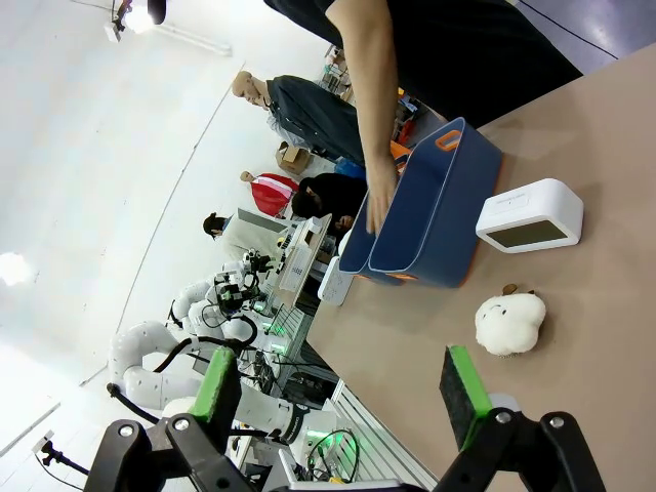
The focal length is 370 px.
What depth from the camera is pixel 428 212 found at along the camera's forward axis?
738 millimetres

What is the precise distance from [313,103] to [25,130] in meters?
3.52

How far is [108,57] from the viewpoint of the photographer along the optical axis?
125.47 inches

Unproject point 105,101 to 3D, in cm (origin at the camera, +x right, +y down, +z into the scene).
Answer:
(-239.4, -161.8, 324.8)

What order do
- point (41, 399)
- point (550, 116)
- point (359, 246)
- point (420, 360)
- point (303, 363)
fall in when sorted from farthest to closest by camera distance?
point (41, 399) > point (303, 363) > point (359, 246) > point (420, 360) > point (550, 116)

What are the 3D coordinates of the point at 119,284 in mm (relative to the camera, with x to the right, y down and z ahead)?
(-2209, 330, 3493)

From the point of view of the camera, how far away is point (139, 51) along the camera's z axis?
3.29 meters

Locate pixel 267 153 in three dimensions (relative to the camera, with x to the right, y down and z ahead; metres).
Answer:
(-0.657, -1.062, 3.824)

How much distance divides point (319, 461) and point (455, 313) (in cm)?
74.3

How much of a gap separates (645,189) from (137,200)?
13.047 feet

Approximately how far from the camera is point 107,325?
347.6cm

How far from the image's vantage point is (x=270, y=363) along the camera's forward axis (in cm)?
234.5

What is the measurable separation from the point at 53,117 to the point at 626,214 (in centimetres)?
454.2

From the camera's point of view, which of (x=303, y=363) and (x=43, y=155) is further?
(x=43, y=155)

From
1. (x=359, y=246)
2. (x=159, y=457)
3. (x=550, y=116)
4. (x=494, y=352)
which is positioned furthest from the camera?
(x=359, y=246)

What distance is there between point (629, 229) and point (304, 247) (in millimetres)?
2050

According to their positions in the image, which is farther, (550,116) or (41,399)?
(41,399)

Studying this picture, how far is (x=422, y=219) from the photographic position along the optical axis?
731 millimetres

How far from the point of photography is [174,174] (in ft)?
11.73

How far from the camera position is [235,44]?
3.54 metres

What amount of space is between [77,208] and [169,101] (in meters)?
1.50

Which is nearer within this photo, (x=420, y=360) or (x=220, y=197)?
(x=420, y=360)

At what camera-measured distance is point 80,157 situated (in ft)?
10.61
